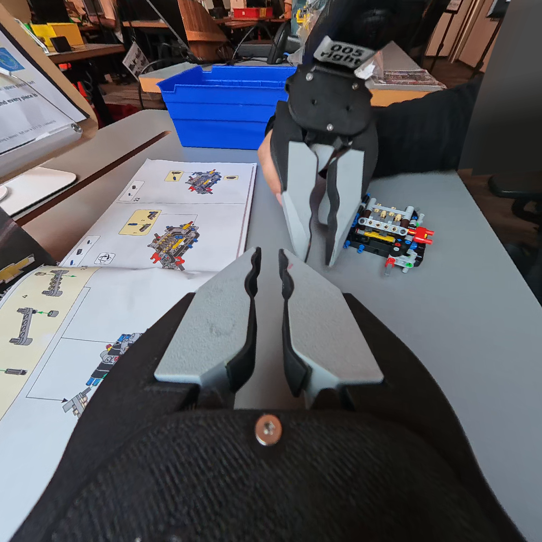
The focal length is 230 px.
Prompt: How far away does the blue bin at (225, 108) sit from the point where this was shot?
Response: 39.8 centimetres

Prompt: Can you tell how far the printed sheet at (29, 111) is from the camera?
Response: 28.6 centimetres

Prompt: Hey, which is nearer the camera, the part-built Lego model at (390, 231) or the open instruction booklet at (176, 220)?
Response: the part-built Lego model

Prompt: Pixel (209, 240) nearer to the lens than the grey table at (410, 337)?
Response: no

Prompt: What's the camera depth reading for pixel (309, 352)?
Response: 7.1 centimetres

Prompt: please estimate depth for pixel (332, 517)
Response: 3.9 centimetres

